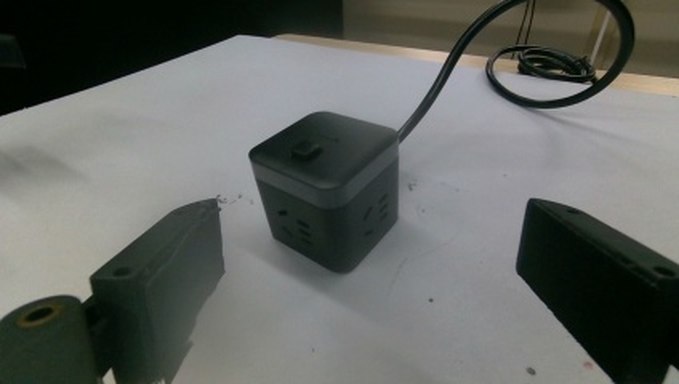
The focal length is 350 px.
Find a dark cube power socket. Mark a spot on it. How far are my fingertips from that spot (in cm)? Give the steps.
Where the fingertips would meet: at (366, 212), depth ≈ 11.2 cm
Dark cube power socket: at (325, 162), depth ≈ 15.7 cm
Forward = object depth - fingertip depth = 15.7 - 11.2 = 4.5 cm
Right of the fingertips ≈ -1.5 cm
Down from the fingertips ≈ -2.0 cm
Straight-line distance = sqrt(forward^2 + right^2 + down^2) = sqrt(4.5^2 + (-1.5)^2 + (-2.0)^2) = 5.1 cm
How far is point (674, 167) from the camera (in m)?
0.219
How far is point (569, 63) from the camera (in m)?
0.371
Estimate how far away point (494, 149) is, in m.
0.254
